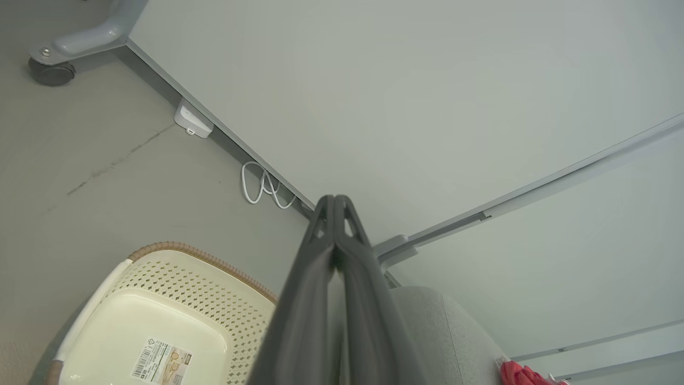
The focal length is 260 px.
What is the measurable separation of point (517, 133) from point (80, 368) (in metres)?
0.938

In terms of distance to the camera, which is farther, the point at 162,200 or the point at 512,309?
the point at 512,309

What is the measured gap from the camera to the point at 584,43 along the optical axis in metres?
0.518

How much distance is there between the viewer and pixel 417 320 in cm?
58.5

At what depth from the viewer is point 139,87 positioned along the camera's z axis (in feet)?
2.065

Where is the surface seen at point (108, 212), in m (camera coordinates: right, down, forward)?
(-0.419, 0.050, 0.455)

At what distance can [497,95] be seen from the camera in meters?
0.599

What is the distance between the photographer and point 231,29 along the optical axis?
0.553 m

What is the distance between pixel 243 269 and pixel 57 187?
37.5cm

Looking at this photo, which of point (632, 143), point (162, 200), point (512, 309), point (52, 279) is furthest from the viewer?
point (512, 309)

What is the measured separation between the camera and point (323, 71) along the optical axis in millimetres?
594

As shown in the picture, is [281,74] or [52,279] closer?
[52,279]

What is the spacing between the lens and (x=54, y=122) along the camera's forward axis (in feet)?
1.478

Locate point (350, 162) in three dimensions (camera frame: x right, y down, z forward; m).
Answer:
(0.025, -0.060, 0.738)

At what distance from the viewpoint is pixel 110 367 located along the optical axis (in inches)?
13.82

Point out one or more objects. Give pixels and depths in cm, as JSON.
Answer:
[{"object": "seat", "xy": [443, 331], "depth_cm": 55.3}]

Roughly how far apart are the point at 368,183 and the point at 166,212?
0.513 metres

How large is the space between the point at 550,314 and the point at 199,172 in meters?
1.489
